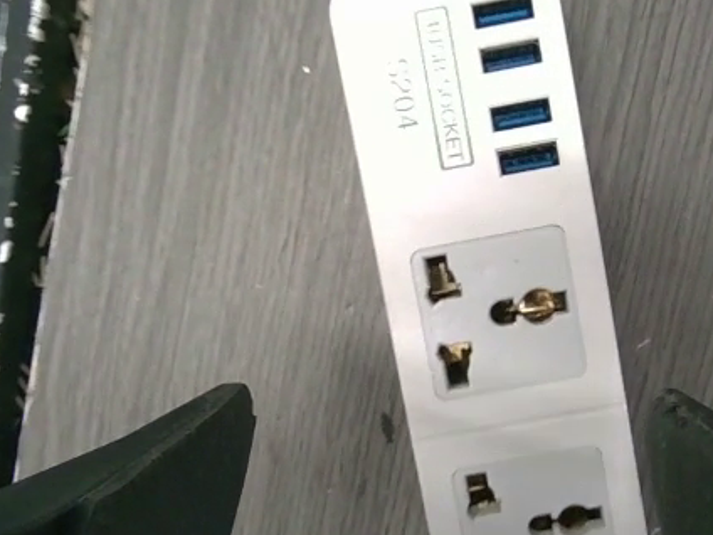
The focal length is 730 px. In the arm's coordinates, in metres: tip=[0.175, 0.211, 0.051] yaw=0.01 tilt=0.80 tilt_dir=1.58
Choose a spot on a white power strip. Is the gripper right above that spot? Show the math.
White power strip: pixel (448, 21)
Spot straight below the gripper: (443, 393)
Error right in the picture ~ 0.001 m
Error up in the picture ~ 0.079 m
Picture right, in the arm's axes = (cos(yaw), sin(yaw)) = (cos(0.01), sin(0.01)) = (1.000, 0.010)
Picture up, in the arm's axes = (-sin(yaw), cos(yaw)) = (-0.010, 1.000)
Move = error right * picture right + error up * picture up = 0.001 * (1.000, 0.010) + 0.079 * (-0.010, 1.000) = (0.000, 0.079) m
New position = tip + move = (0.175, 0.211) + (0.000, 0.079) = (0.175, 0.290) m
Distance to move = sqrt(0.000**2 + 0.079**2) = 0.079 m
Lined up (within 0.02 m)? 0.079 >= 0.02, so no
